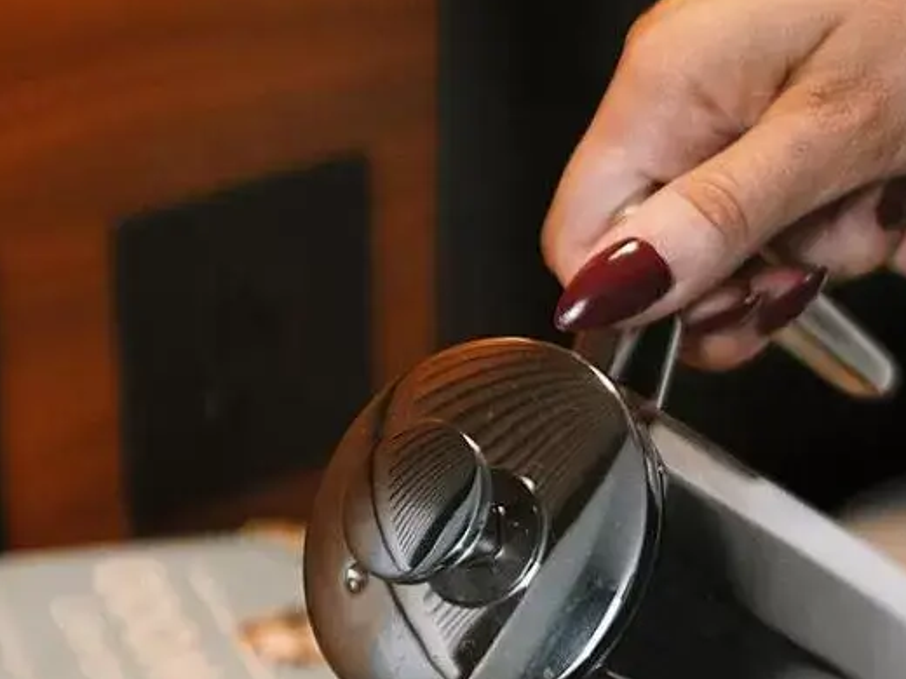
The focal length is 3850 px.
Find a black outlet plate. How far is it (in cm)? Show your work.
Position in the image: (243, 336)
Endpoints: (159, 530), (317, 162)
Size in the image = √((317 - 159)² + (530 - 162)²) = 400 px
Physical size ≈ 10.4 cm
Depth = focal length · physical size / size in the image = 3850 · 10.4 / 400 = 100.1 cm
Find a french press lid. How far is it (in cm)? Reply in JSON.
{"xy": [481, 531], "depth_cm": 67.7}
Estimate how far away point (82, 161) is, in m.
0.937
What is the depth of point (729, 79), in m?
0.799
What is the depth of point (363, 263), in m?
1.026
